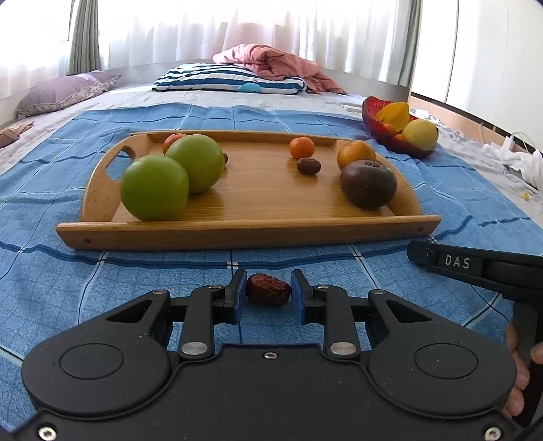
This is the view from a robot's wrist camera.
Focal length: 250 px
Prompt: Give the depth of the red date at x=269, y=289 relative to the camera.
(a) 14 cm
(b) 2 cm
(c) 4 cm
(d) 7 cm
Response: (a) 14 cm

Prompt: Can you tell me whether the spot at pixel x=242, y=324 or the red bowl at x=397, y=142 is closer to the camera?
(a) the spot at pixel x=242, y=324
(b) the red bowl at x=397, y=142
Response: (a) the spot at pixel x=242, y=324

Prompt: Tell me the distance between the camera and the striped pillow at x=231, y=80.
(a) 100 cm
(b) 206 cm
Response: (a) 100 cm

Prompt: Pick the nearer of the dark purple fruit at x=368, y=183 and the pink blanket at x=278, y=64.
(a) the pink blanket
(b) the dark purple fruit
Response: (b) the dark purple fruit

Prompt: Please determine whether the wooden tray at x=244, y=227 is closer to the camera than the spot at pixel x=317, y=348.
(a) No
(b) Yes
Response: (a) No

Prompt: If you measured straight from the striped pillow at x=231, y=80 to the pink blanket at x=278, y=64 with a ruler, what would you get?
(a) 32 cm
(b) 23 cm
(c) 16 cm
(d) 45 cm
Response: (b) 23 cm

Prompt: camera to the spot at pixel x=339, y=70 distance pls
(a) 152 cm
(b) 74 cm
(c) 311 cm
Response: (a) 152 cm

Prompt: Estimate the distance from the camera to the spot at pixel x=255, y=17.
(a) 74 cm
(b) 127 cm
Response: (b) 127 cm

